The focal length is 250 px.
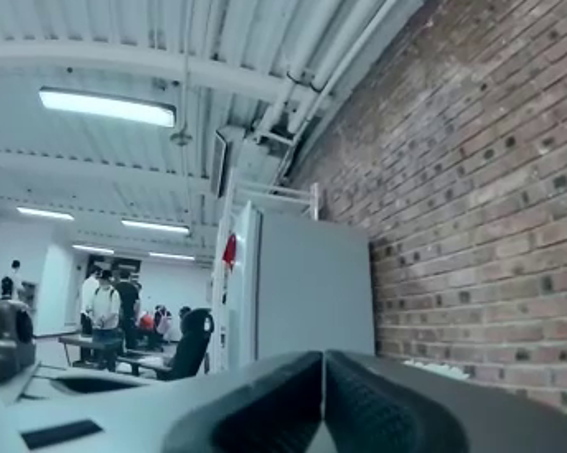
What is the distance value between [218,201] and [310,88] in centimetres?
260.5

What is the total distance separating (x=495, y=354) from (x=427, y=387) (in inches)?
29.11

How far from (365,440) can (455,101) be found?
1.023 m

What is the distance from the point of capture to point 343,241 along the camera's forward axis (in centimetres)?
100.8

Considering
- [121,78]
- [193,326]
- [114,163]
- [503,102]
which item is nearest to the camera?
[503,102]

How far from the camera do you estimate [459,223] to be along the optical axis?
0.675 metres

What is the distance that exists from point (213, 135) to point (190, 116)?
338 mm

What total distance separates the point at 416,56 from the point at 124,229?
4973 mm

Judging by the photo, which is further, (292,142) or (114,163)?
(114,163)

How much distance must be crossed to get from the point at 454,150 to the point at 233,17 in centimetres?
163.6

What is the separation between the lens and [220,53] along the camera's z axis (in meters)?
1.675

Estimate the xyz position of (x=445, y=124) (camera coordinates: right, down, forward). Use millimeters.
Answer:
(587, -384, 754)

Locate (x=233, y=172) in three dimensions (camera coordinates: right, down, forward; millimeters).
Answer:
(-318, -338, 1545)

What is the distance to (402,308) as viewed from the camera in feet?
2.847

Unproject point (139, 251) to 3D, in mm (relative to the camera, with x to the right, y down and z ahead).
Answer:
(-2611, 441, 4290)

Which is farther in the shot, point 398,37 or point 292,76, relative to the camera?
point 292,76

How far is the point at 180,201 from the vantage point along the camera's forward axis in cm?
400.6

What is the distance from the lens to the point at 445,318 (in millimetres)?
673

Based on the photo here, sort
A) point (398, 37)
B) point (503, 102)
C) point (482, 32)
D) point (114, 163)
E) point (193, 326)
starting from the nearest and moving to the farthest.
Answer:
1. point (503, 102)
2. point (482, 32)
3. point (398, 37)
4. point (193, 326)
5. point (114, 163)

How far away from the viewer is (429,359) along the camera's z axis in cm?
70.2

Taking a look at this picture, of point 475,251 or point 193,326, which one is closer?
point 475,251

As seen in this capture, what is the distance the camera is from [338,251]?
98.5 cm

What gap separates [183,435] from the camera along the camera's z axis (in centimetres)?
5.0
